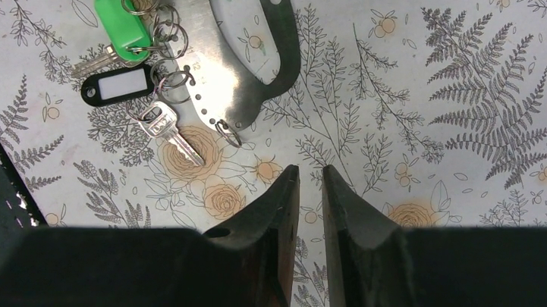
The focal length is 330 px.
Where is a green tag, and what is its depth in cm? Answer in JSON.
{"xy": [124, 26], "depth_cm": 20.5}
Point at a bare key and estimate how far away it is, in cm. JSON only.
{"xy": [160, 127], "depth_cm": 22.2}
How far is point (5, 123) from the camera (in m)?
0.210
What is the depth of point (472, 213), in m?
0.261
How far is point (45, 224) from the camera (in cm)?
22.2
